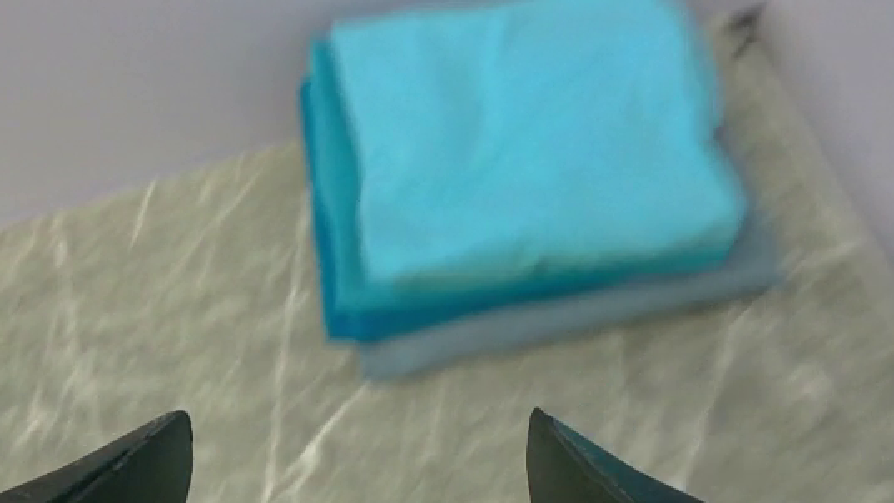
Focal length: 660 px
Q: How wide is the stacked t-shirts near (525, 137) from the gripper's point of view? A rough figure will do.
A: Roughly 25 cm.
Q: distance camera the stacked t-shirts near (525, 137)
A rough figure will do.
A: Roughly 38 cm.
